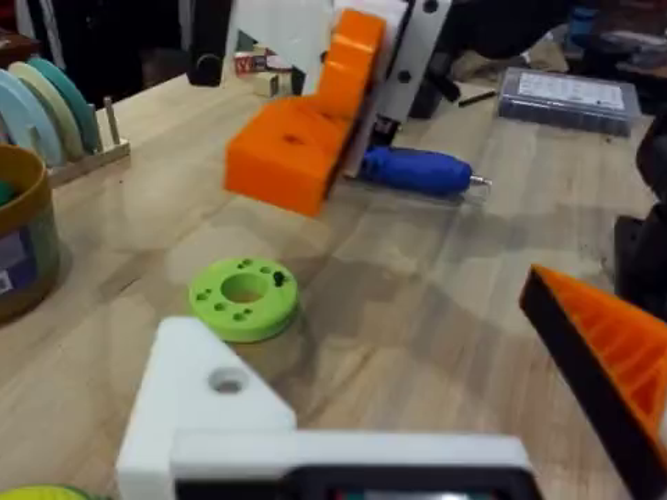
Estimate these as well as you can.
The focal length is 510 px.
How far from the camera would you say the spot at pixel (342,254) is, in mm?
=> ~488 mm.
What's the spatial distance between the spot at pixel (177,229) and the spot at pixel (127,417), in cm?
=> ~22.4 cm.
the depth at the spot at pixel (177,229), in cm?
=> ~50.4 cm.
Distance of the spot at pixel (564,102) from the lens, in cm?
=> ~79.6 cm.
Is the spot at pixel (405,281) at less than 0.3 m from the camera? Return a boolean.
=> False
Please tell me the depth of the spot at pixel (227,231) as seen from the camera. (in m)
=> ~0.507 m.
